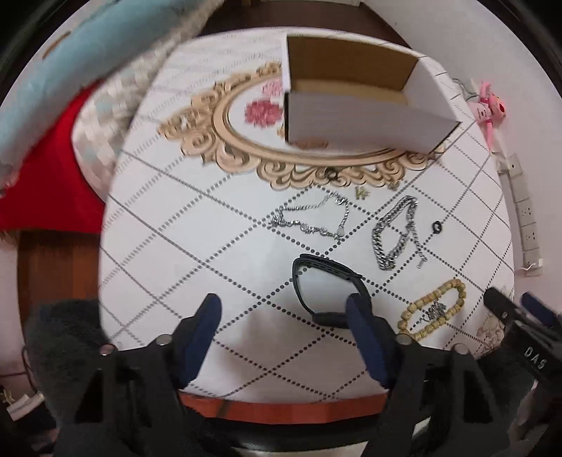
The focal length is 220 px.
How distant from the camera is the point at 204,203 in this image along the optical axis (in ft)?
0.633

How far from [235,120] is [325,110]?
0.108 metres

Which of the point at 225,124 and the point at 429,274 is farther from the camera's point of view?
the point at 225,124

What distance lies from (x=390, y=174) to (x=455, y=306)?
0.161 m

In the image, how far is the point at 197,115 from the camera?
215mm

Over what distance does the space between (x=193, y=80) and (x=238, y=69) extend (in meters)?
0.067

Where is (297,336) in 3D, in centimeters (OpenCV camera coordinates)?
(1.2, 8.4, 17.1)

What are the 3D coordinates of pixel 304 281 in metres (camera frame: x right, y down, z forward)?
(0.018, 0.036, 0.179)

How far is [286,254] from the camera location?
18.4cm

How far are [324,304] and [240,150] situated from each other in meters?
0.167

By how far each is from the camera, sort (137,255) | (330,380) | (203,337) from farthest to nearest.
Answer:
(137,255) → (330,380) → (203,337)

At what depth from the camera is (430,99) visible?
0.168 meters

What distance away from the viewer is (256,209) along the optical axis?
19.1 cm

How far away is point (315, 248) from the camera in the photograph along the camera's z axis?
0.605 feet

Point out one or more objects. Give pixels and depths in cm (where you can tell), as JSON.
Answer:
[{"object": "black band", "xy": [326, 281]}, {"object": "table", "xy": [168, 225], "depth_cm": 19.0}]

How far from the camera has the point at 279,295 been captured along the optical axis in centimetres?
17.8

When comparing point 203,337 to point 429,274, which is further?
point 429,274

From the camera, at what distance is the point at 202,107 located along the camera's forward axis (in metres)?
0.217
